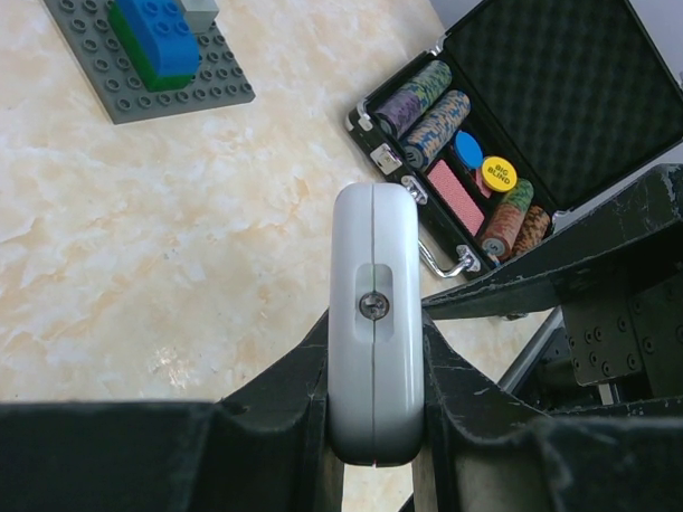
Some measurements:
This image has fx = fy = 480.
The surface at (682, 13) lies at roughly 59.0 cm from the camera.
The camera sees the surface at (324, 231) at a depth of 44.5 cm.
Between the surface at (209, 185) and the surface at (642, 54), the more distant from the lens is the surface at (642, 54).
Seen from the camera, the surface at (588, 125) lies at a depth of 61.8 cm.
